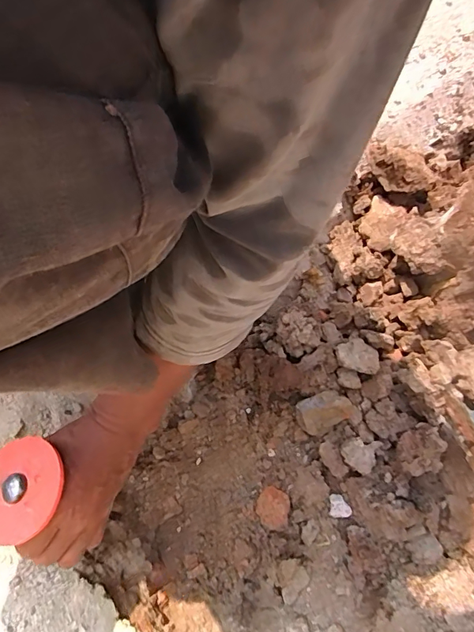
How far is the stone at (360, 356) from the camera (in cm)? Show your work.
Opposite edges: (335, 354), (378, 354)
True span: about 4.8 cm
Span in pixels = 378 - 335 = 43 px
Focal length: about 440 px
Depth = focal length * true span / span in pixels = 440 * 4.8 / 43 = 49.1 cm
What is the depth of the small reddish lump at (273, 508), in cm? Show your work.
Opposite edges: (272, 485), (272, 530)
True span: about 4.9 cm
Span in pixels = 530 - 485 = 45 px
Depth = focal length * true span / span in pixels = 440 * 4.9 / 45 = 47.9 cm
